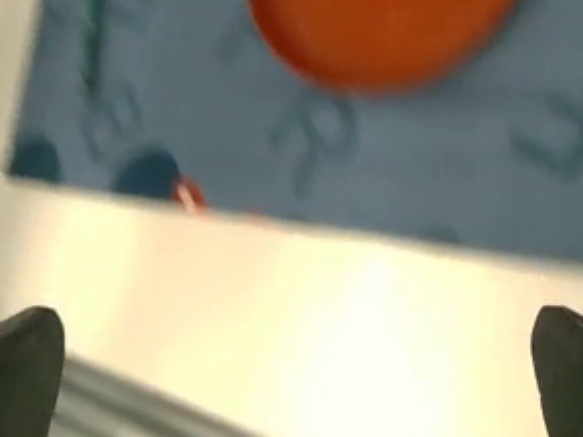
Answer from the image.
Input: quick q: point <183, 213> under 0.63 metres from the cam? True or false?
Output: true
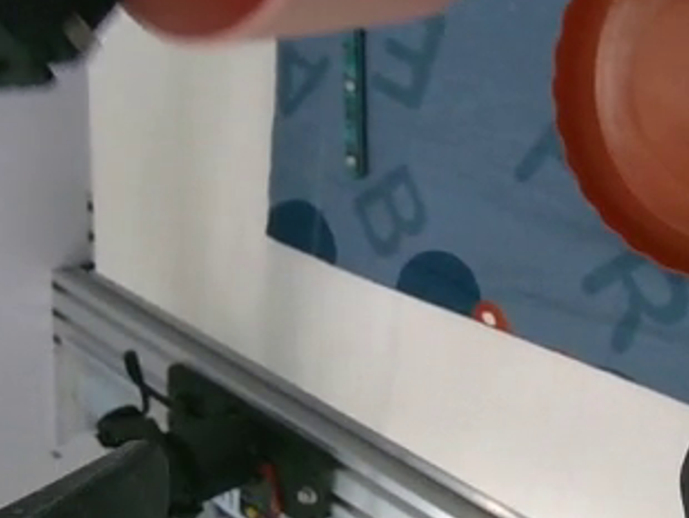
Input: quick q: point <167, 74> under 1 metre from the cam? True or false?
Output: true
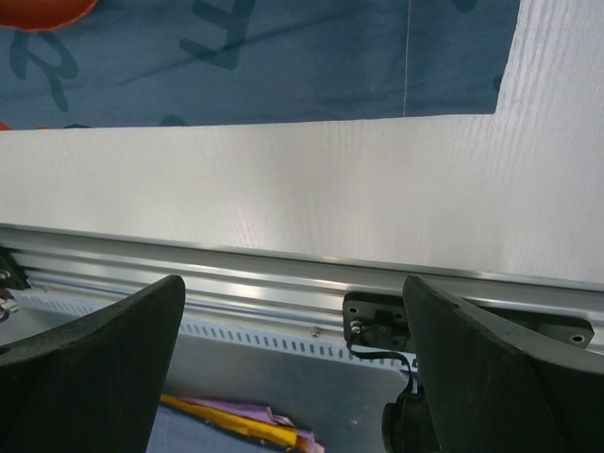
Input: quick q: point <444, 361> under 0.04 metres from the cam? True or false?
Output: false
